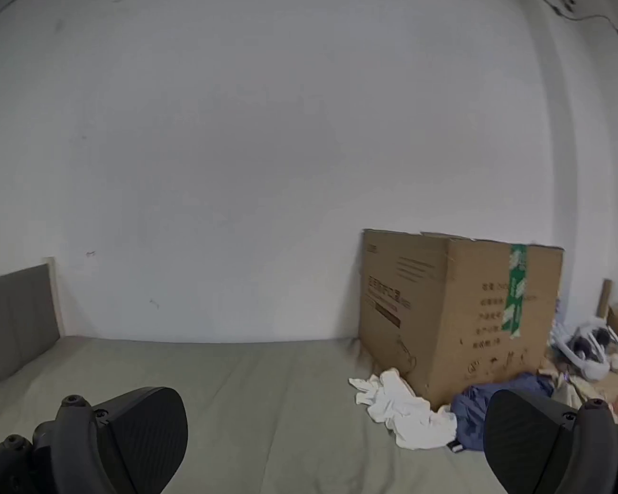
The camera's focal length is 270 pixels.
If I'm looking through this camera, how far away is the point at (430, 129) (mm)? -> 1179
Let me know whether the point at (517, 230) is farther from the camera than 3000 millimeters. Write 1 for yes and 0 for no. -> 0
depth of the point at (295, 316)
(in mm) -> 1162
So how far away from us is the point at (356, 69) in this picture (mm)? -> 1104
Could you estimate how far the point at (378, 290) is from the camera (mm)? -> 994
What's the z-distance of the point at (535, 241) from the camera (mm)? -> 1375
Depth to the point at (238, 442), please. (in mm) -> 514
